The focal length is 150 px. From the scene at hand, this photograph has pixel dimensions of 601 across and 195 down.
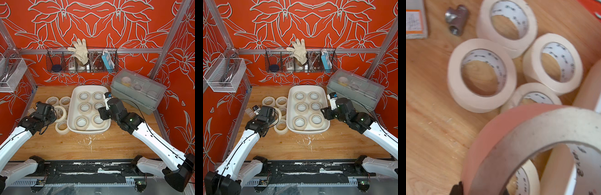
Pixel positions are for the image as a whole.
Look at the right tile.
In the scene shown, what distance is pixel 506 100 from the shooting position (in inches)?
10.35

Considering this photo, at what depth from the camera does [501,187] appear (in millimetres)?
68

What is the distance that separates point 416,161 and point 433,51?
176 millimetres

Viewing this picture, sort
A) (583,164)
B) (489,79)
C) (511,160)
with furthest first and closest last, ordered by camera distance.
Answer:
(489,79), (583,164), (511,160)

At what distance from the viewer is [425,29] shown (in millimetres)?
249

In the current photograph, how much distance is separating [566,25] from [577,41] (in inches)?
1.81

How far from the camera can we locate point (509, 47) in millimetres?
290

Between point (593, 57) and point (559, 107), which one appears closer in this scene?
point (559, 107)

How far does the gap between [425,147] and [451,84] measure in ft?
0.330

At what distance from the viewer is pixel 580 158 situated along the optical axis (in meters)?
0.112

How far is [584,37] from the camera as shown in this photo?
17.04 inches

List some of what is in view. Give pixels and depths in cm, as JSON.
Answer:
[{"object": "small carton", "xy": [410, 9], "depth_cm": 24.5}, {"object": "metal pipe tee", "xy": [456, 18], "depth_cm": 27.3}]

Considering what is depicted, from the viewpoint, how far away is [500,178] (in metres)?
0.068

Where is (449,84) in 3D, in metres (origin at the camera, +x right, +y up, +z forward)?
(-0.087, 0.018, 0.234)

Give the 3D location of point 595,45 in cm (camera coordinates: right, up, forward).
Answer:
(22.6, 12.1, 44.1)

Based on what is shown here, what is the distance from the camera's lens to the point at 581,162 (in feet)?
0.369

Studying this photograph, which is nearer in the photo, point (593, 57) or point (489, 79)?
point (489, 79)

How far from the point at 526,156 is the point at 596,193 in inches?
2.58
